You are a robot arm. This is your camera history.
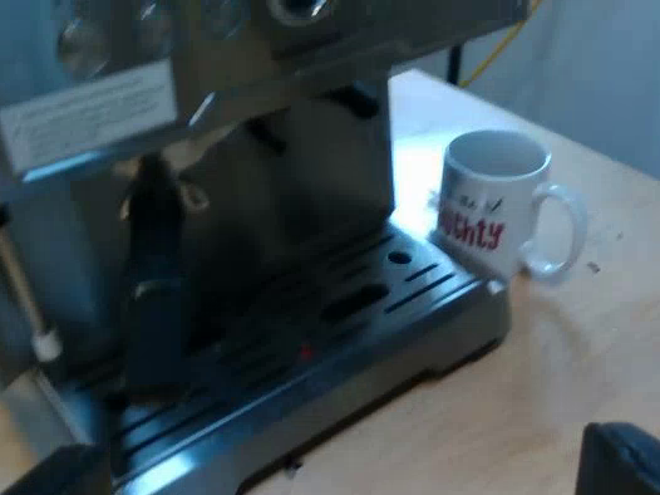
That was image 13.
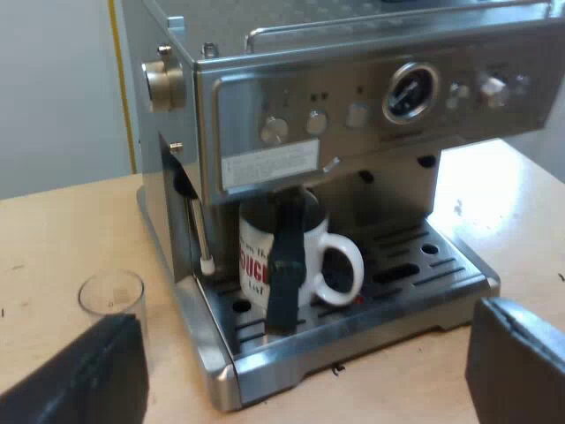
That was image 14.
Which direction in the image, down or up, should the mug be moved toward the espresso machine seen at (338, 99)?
up
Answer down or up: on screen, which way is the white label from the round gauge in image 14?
down
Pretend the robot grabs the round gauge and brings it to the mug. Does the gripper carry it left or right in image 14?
left
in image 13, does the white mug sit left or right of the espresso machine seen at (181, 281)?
right
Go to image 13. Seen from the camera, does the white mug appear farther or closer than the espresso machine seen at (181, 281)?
farther
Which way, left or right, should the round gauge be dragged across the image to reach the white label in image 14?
left
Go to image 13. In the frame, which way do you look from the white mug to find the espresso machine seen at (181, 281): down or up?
down
